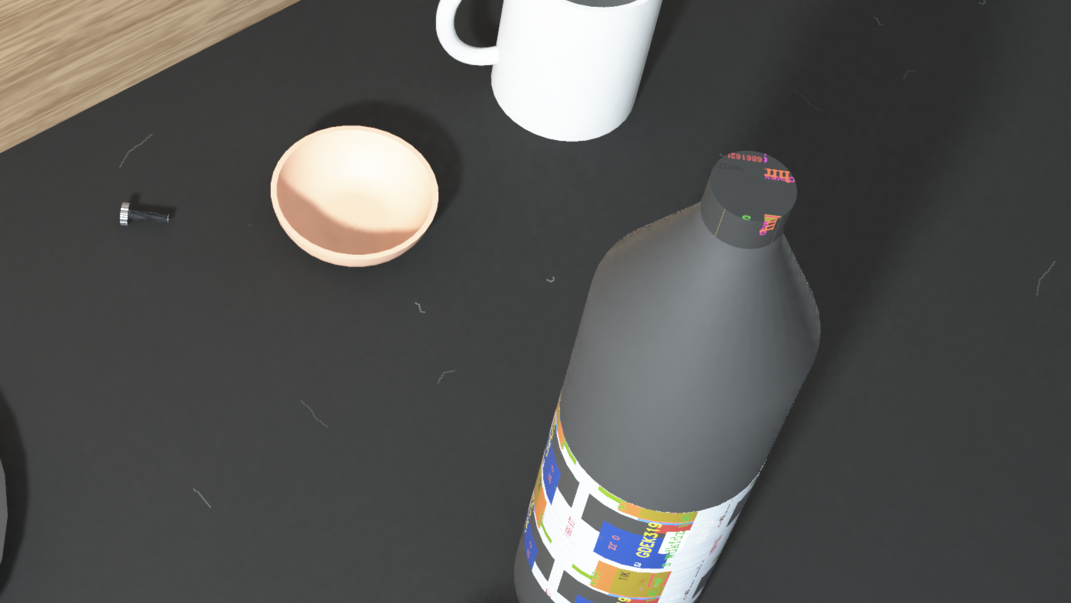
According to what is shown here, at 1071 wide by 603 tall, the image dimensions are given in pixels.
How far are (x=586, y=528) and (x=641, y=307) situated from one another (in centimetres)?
13.8

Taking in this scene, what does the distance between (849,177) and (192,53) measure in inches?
14.80

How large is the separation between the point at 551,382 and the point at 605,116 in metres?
0.168

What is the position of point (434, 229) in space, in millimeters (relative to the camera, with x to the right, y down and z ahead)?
(-54, -39, 971)

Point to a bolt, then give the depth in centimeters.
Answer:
[140,215], 94.1 centimeters

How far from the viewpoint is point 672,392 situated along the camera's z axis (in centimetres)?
65.1

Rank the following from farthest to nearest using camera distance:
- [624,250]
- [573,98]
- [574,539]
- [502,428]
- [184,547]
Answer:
[573,98] → [502,428] → [184,547] → [574,539] → [624,250]

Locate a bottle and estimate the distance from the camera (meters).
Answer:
(672, 396), 0.652 meters

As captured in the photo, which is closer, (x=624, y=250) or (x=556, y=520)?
(x=624, y=250)

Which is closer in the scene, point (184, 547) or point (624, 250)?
point (624, 250)

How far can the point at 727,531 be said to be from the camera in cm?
76.6

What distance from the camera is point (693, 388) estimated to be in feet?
2.129

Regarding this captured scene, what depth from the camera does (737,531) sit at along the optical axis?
0.893 meters

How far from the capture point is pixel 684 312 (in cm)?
63.8

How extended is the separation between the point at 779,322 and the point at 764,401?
0.031m

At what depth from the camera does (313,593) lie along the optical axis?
0.846 metres

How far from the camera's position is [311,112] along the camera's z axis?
3.293ft

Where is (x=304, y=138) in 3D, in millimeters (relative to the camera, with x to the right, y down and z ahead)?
(-122, -86, 956)

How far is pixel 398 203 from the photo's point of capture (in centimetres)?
96.9
